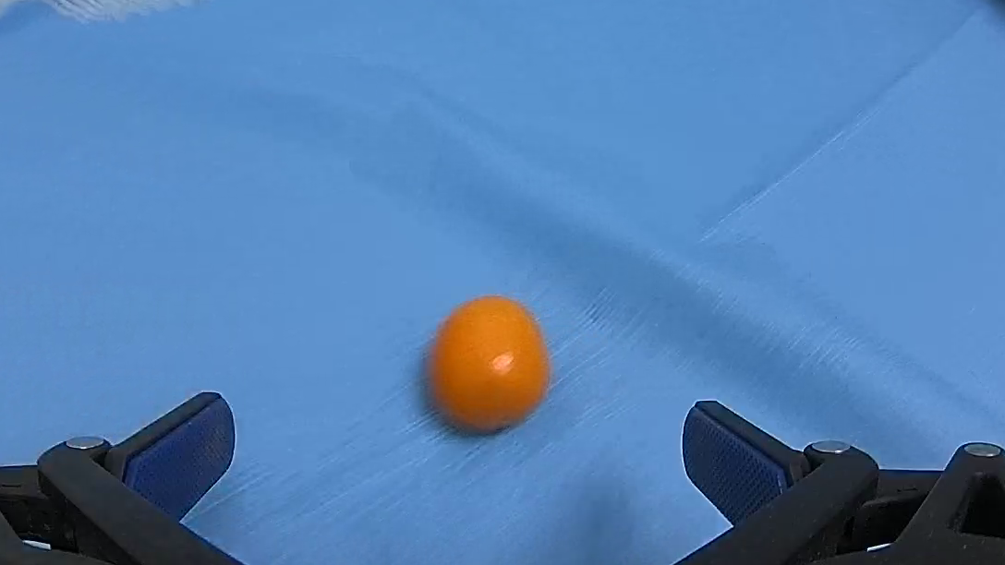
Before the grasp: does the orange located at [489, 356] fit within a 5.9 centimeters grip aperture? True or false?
true
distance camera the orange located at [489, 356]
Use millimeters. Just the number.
189
